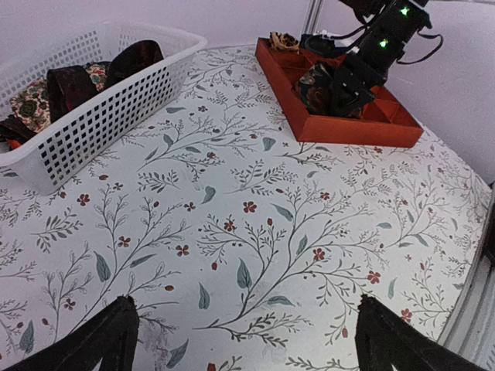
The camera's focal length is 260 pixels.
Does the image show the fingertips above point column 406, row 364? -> yes
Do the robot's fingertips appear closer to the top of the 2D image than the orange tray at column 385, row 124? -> no
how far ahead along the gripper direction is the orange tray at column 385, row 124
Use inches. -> 13.3 inches
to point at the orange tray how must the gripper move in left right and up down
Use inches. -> 9.3 inches right and 0.2 inches up
